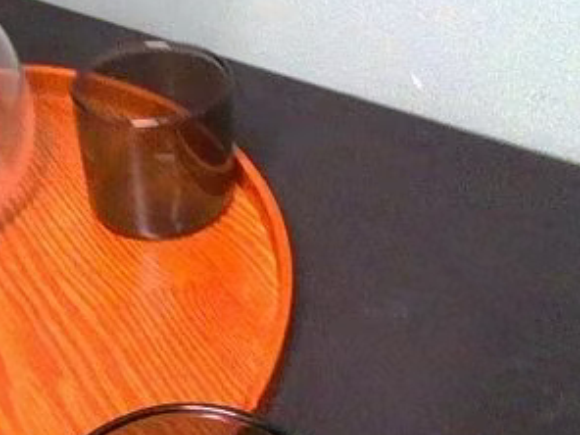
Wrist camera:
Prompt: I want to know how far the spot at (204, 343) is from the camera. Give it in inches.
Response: Approximately 11.0 inches.

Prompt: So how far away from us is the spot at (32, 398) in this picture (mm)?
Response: 254 millimeters, roughly.

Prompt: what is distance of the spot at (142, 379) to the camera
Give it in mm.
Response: That's 264 millimeters.

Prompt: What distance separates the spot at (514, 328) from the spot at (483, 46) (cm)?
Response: Close to 15.7 centimeters.

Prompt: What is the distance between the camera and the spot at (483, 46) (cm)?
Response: Somewhere near 39.7 centimeters.

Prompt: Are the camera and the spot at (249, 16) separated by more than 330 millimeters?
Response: Yep

